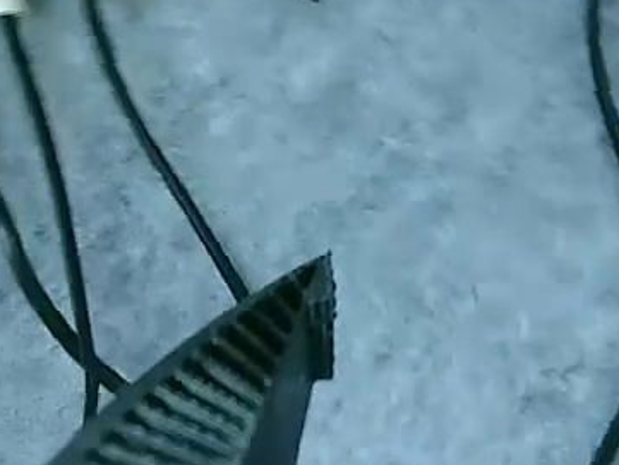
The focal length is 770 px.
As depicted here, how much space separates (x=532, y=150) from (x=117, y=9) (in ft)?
0.424

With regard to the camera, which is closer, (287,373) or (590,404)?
(287,373)

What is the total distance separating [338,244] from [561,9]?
9.0 cm

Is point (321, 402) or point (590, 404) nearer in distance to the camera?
point (590, 404)

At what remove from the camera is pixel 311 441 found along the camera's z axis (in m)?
0.247

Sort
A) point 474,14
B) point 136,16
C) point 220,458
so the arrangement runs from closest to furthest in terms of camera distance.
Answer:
point 220,458
point 474,14
point 136,16

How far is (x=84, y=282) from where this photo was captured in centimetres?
26.0

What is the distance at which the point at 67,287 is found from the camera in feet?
0.862

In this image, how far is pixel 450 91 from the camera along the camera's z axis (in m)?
0.207

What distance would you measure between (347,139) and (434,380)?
0.245 ft

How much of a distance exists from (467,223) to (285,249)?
0.055 m

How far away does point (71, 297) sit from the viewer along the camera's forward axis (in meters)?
0.253

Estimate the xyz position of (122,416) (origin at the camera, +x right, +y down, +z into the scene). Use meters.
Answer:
(-0.022, 0.021, 0.095)

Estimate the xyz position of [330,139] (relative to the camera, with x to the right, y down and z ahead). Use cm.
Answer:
(0.6, -2.7, 22.1)

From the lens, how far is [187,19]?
227 mm

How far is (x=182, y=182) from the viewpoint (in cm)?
24.0

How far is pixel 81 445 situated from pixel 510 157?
14.6 centimetres

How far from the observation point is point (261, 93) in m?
0.225

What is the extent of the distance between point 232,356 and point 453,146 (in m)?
0.122

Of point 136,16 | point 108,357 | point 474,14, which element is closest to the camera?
point 474,14

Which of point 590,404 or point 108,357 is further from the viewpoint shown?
point 108,357

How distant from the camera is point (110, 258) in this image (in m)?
0.255

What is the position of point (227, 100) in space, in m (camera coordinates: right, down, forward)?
(-0.024, -0.039, 0.229)
